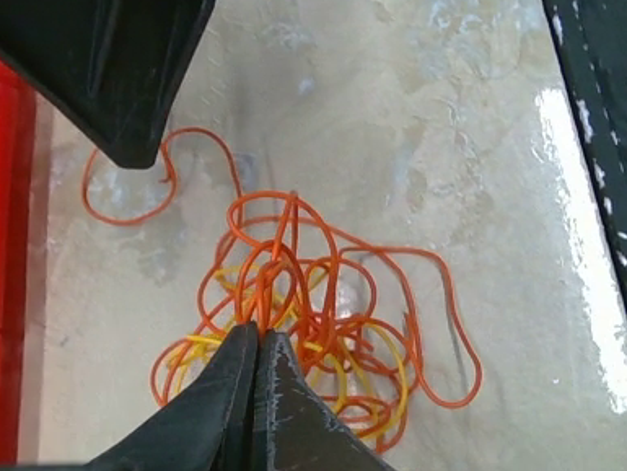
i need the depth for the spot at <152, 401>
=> 272 millimetres
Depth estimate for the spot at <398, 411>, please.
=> 242 millimetres
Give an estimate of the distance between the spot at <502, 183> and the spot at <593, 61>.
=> 62 millimetres
